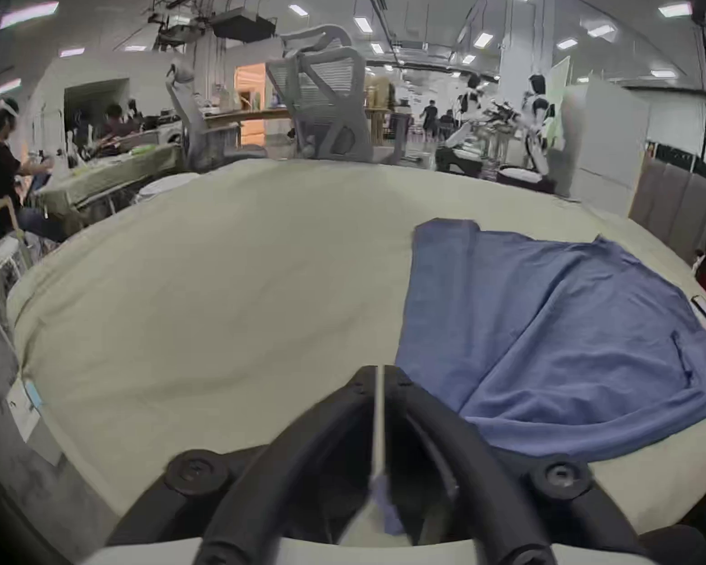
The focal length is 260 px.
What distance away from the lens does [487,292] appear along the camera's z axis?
0.942ft

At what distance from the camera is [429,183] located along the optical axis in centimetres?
76.5

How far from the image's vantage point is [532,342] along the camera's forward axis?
0.684 feet

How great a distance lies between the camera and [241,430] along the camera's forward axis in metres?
0.159

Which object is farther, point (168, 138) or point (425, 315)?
point (168, 138)

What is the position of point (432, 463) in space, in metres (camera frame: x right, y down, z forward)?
(0.023, 0.056, 0.064)

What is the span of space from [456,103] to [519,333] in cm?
383.1

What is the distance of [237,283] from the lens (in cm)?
30.4

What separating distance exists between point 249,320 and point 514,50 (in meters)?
6.487

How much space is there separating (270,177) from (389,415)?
826mm

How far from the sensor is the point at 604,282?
0.280m

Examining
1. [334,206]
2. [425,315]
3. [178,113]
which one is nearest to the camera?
[425,315]

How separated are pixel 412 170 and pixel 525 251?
66.9cm

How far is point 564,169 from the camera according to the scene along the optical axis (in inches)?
88.01

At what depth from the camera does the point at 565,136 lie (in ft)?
7.041

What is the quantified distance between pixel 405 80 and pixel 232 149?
22.033 feet

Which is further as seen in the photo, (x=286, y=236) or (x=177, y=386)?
(x=286, y=236)

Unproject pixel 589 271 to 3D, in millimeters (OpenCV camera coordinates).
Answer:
(402, -9, 315)

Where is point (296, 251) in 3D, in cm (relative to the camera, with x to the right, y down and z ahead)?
(-8.4, -4.5, 37.3)

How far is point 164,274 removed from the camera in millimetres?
313

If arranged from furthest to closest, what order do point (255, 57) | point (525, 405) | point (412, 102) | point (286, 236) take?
1. point (412, 102)
2. point (255, 57)
3. point (286, 236)
4. point (525, 405)

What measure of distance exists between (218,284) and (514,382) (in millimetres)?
338

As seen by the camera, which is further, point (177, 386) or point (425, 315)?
point (425, 315)
